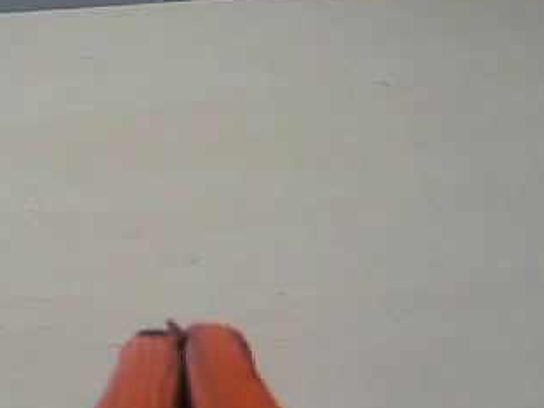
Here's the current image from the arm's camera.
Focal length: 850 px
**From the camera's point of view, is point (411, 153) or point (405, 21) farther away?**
Point (405, 21)

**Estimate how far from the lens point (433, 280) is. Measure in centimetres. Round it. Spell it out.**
Forty-three centimetres

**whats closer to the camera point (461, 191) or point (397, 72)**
Point (461, 191)

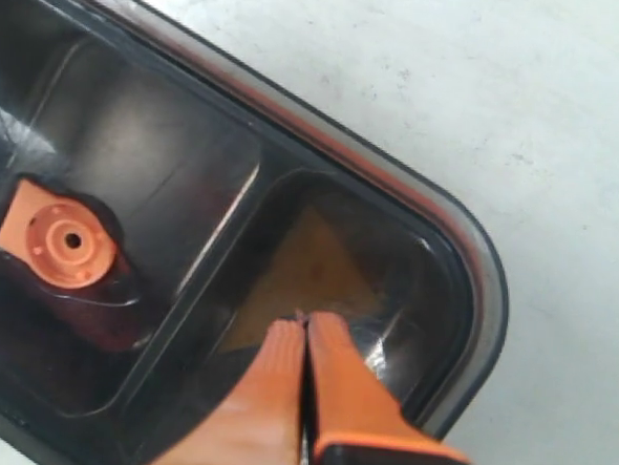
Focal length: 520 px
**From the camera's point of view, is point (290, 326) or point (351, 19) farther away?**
Point (351, 19)

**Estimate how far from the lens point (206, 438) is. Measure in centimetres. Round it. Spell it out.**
Seven centimetres

